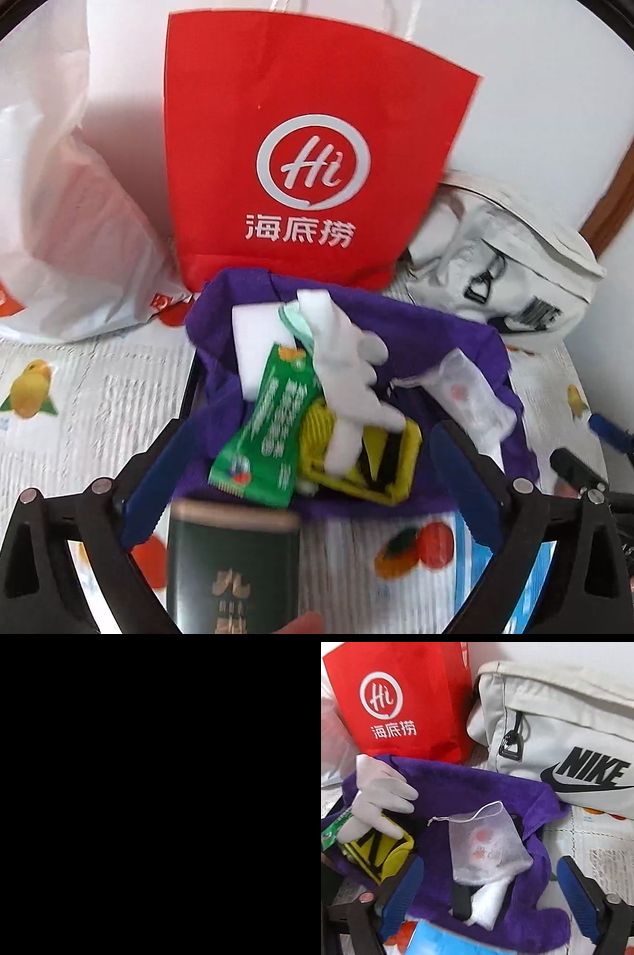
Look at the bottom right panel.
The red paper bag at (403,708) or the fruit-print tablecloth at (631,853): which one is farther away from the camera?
The red paper bag
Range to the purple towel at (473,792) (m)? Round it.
0.30 m
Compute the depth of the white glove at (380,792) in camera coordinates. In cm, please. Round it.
23 cm
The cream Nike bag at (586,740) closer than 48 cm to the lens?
Yes
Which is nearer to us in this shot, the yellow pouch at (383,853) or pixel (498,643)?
The yellow pouch at (383,853)
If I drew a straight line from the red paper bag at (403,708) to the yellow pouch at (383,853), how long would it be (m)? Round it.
0.21 m
